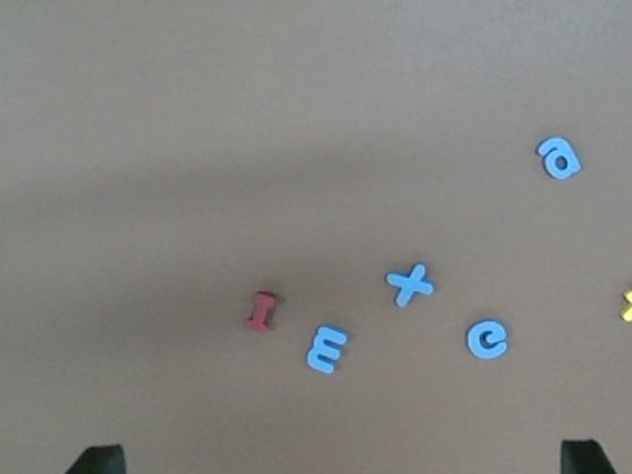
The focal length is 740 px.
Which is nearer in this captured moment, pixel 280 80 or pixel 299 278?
pixel 280 80

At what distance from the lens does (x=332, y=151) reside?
1.898 feet

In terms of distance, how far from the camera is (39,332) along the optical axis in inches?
25.37

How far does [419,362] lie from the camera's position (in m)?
0.612

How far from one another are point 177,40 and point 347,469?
37.9 cm

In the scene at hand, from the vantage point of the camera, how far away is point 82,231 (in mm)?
619

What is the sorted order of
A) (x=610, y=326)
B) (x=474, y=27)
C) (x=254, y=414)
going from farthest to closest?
1. (x=254, y=414)
2. (x=610, y=326)
3. (x=474, y=27)

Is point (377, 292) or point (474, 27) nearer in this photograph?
point (474, 27)

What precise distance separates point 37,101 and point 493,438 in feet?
1.512

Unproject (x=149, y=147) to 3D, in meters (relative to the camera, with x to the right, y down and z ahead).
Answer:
(-0.130, -0.072, 0.595)

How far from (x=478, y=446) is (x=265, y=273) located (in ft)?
0.758

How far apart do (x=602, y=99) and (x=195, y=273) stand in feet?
1.155

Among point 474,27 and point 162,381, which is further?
point 162,381

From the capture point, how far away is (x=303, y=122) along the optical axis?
57.6 cm

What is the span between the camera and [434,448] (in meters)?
0.628

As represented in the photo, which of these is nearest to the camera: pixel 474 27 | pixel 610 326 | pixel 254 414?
pixel 474 27

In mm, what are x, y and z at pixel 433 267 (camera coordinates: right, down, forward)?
(95, 24, 592)

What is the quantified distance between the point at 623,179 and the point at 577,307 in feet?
0.360

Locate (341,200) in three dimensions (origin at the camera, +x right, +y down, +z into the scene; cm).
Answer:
(2.1, -2.9, 58.7)

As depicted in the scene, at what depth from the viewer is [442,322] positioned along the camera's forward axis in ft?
1.974

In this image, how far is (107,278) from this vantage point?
24.64 inches

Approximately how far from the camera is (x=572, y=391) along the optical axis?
23.64 inches

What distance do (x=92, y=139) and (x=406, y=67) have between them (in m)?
0.254
